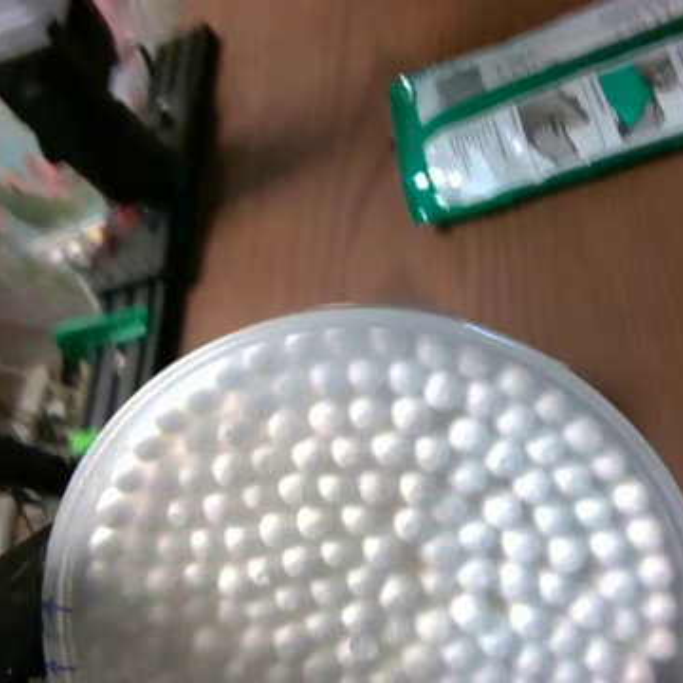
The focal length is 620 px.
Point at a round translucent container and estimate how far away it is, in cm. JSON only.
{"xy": [370, 505], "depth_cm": 7.3}
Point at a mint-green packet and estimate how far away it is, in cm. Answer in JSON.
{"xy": [649, 74], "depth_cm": 34.4}
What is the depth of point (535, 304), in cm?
33.2
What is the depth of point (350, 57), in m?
0.501
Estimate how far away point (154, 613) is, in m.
0.073
